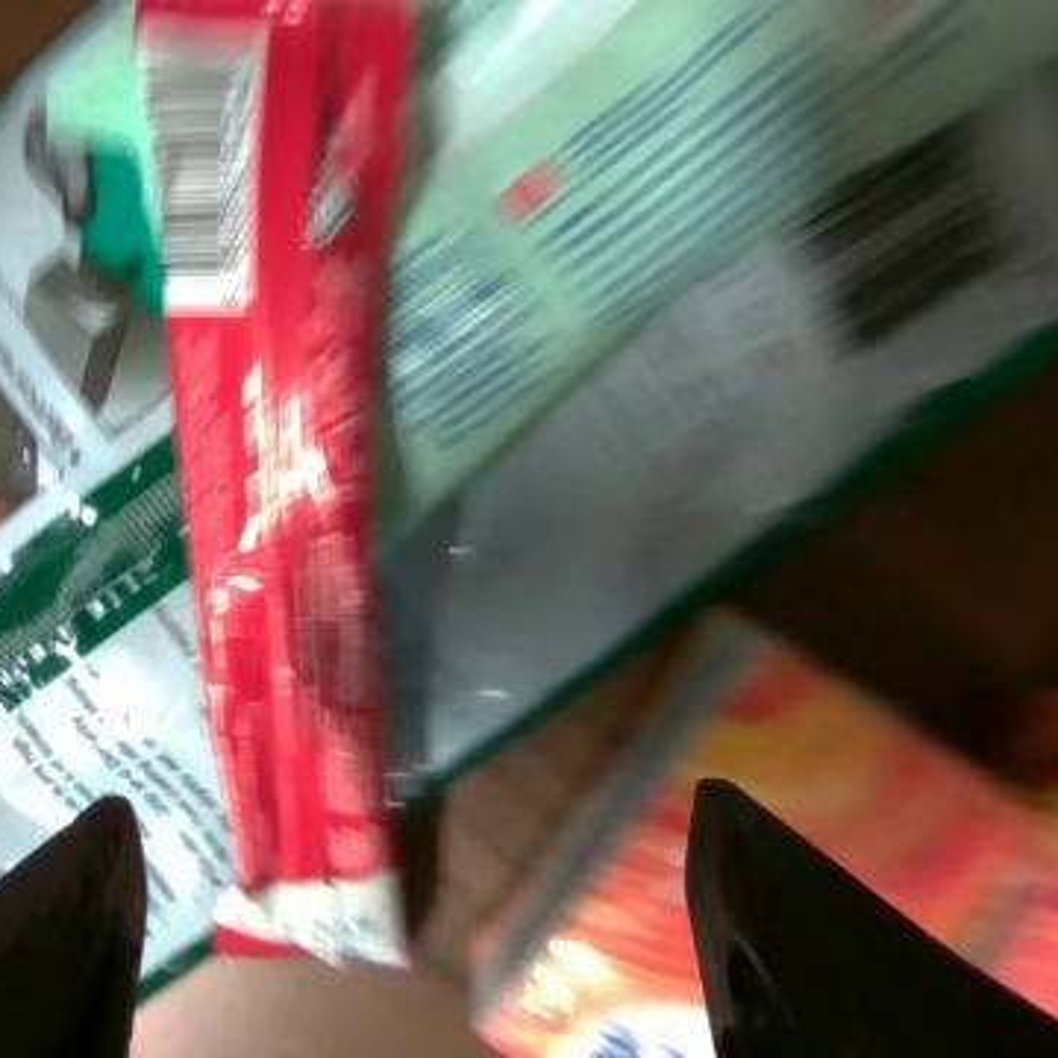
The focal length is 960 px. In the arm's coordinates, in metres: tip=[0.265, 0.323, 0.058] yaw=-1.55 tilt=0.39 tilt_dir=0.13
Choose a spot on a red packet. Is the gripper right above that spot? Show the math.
Red packet: at (271, 74)
Going straight down, the gripper lands at: (413, 731)
Offset right in the image: about -0.016 m
Offset up in the image: about 0.087 m
Image right, in the arm's axes = (cos(yaw), sin(yaw)) = (cos(-1.55), sin(-1.55)) = (0.021, -1.000)
Image up, in the arm's axes = (-sin(yaw), cos(yaw)) = (1.000, 0.021)
Move = offset right * image right + offset up * image up = -0.016 * (0.021, -1.000) + 0.087 * (1.000, 0.021) = (0.087, 0.018) m
New position = tip + move = (0.265, 0.323) + (0.087, 0.018) = (0.352, 0.341) m
Distance to move = sqrt(0.087^2 + 0.018^2) = 0.089 m
Lined up (within 0.02 m)? 0.089 >= 0.02, so no
